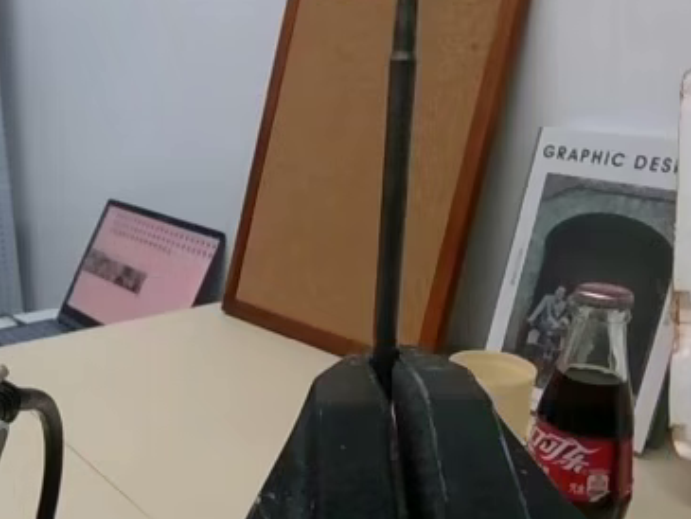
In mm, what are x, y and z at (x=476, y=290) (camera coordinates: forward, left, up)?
(769, -133, -33)

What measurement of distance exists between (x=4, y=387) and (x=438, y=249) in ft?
1.859

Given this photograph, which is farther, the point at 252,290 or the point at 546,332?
the point at 252,290

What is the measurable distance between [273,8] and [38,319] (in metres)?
0.686

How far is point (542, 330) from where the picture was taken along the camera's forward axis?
2.121 feet

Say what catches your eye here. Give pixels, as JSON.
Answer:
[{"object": "corkboard", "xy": [362, 160]}]

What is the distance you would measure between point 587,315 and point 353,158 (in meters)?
0.456

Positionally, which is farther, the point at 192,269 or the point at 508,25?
the point at 192,269

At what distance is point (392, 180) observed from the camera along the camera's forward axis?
10.2cm

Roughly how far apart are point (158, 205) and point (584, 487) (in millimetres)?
928

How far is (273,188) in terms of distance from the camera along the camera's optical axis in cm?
86.0

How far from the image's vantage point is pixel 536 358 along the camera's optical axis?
0.645 m

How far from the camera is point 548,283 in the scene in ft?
2.140

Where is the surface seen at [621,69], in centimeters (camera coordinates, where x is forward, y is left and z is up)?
(65.4, -23.4, 16.0)

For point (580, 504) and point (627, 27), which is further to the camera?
point (627, 27)

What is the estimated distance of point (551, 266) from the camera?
2.141 ft

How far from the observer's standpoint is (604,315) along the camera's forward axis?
0.359 m

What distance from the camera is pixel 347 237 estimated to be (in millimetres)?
775
